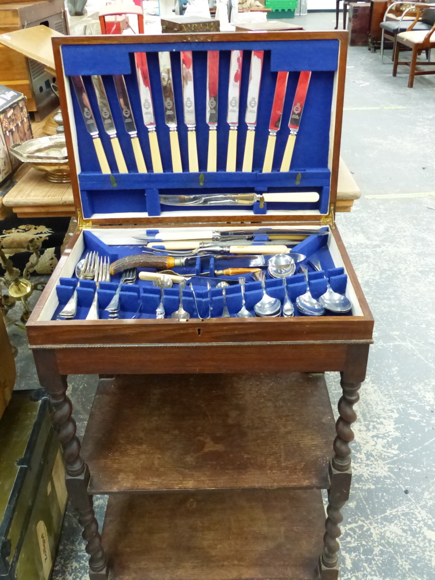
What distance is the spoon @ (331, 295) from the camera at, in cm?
128.7 cm
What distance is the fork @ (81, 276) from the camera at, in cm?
137.4 cm
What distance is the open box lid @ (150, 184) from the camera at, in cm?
148.5 cm
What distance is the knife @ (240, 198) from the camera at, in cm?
151.0 cm
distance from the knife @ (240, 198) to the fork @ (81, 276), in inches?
14.3 in
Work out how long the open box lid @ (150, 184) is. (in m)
0.535 m
